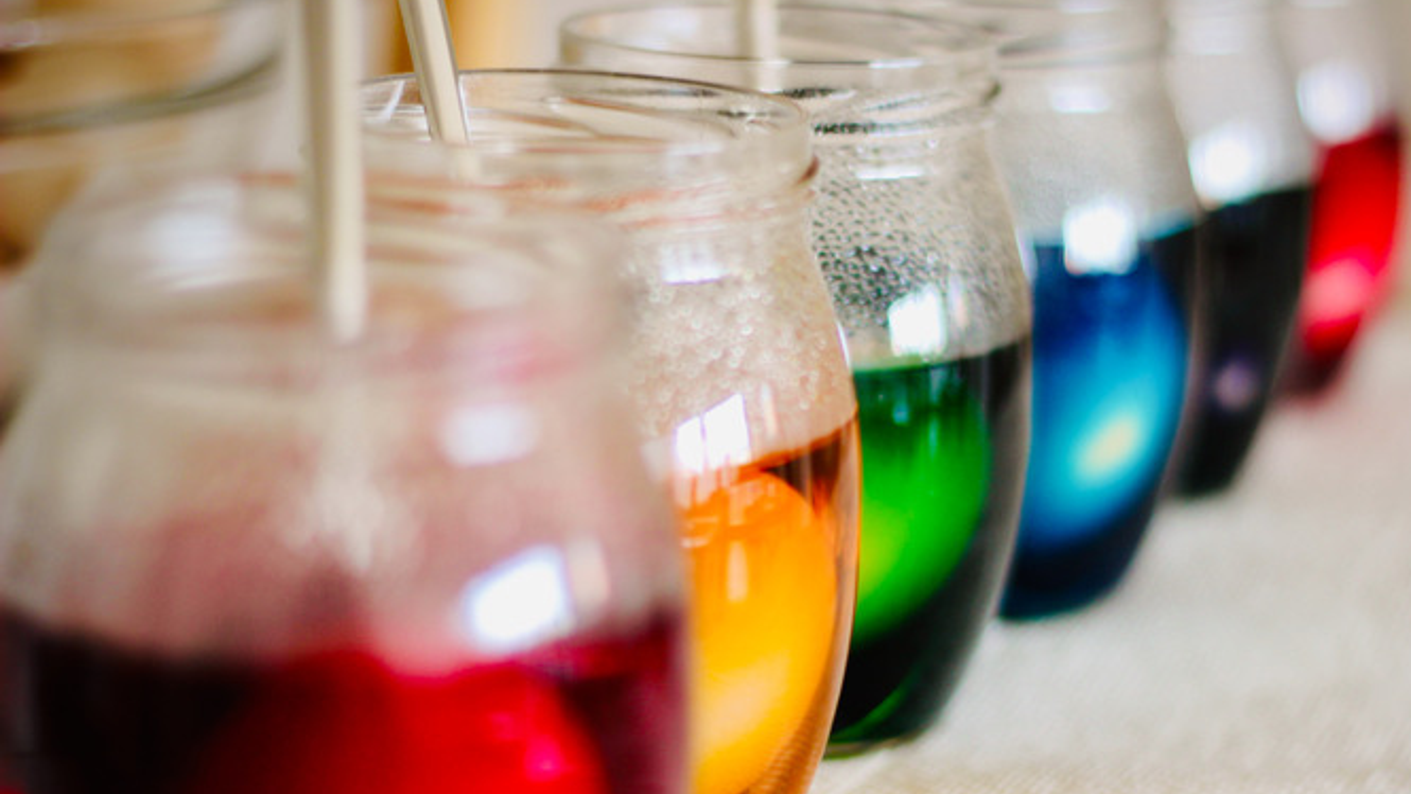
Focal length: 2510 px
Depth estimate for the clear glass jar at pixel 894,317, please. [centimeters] About 37.7 cm.
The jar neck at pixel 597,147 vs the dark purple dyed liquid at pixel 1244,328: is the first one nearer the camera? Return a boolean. true
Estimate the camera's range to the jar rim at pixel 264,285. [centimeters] I'd say 29.7 cm.
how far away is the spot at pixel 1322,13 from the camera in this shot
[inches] Depth: 22.6 in.
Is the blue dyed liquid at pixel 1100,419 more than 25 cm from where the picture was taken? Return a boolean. true
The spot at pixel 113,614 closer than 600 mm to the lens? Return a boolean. true
